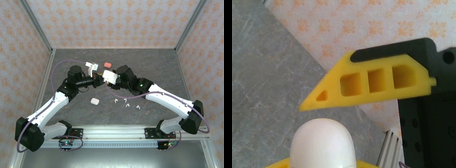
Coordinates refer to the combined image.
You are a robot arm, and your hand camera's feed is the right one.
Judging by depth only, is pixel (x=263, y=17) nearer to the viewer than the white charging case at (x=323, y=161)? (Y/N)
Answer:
N
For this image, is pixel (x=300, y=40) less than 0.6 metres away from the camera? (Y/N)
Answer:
N
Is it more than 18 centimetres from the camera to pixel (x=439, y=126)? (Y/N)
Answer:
N
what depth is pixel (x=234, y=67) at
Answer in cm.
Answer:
45.1 centimetres
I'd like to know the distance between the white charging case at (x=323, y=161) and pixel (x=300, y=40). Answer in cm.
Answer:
79.1 centimetres
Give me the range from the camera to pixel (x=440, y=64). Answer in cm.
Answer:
9.9 centimetres
